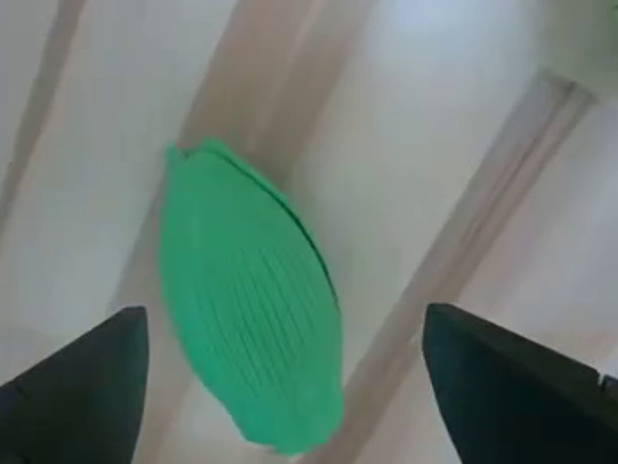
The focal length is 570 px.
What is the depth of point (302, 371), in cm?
15.9
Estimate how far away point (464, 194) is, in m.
0.181
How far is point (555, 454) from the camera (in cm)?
6.9
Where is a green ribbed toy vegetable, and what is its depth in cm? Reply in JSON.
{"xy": [244, 276], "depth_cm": 15.1}
